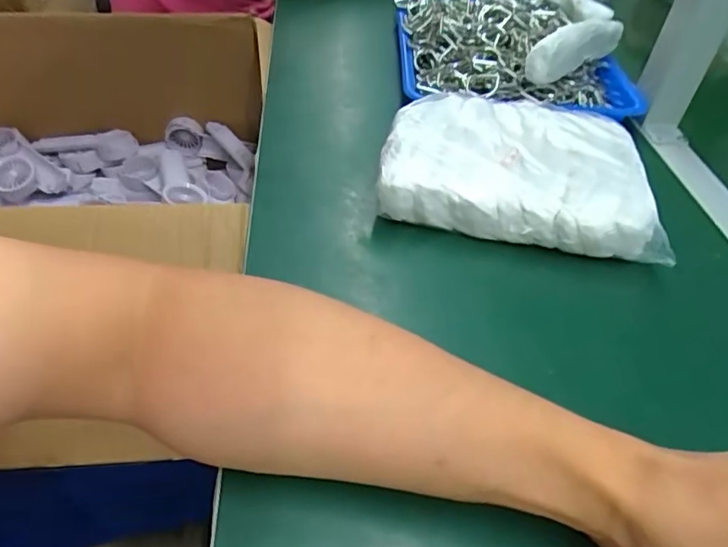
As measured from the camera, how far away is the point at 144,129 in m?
1.133

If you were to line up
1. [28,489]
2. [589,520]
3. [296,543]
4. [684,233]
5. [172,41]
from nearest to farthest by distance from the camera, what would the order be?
[589,520] → [296,543] → [684,233] → [28,489] → [172,41]

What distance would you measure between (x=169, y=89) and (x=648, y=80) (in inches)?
31.25

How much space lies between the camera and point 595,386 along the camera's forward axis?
36.1cm

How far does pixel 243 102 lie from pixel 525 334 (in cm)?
76.9

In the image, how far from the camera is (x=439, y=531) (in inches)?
10.34

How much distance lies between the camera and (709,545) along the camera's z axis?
0.626ft

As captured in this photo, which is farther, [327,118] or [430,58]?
[430,58]

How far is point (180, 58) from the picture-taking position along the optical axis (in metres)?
0.873

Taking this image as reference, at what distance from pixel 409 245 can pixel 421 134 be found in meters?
0.103

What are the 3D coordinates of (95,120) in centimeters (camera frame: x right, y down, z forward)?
(-58.6, -33.3, 115.9)

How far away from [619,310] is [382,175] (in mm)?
201

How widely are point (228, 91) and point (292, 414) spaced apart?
2.680 feet

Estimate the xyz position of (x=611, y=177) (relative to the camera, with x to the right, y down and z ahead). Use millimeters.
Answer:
(196, -76, 422)

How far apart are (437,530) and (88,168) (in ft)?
2.866

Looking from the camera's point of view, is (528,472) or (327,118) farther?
(327,118)

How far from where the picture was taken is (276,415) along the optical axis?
0.805ft

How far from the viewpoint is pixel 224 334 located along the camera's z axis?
26.1 centimetres

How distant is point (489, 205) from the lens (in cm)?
39.4

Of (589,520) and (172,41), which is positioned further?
(172,41)

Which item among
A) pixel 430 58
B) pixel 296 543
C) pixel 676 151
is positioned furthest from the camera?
pixel 430 58

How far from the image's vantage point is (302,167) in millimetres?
477

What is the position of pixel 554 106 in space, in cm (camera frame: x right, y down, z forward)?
(17.9, -15.7, 50.3)
